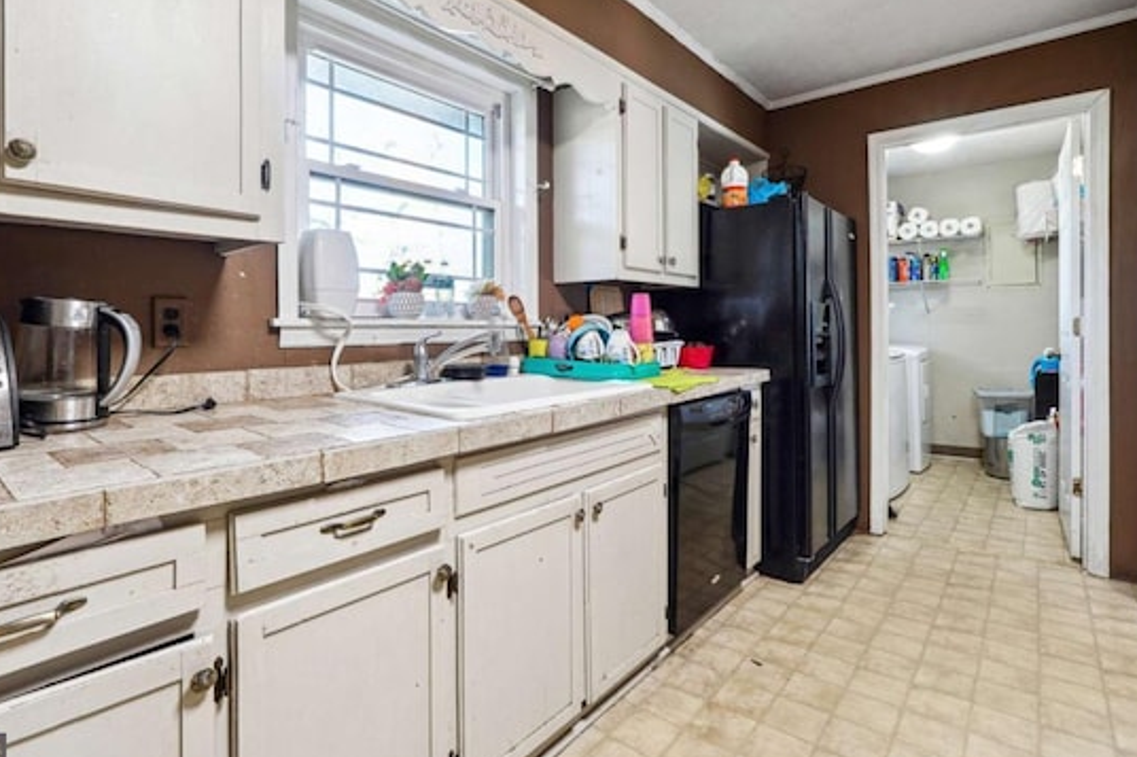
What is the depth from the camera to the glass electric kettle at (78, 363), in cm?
119.3
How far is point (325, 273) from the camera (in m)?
1.70
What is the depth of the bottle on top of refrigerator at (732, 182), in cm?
297.9
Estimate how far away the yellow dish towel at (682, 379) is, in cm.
205.7
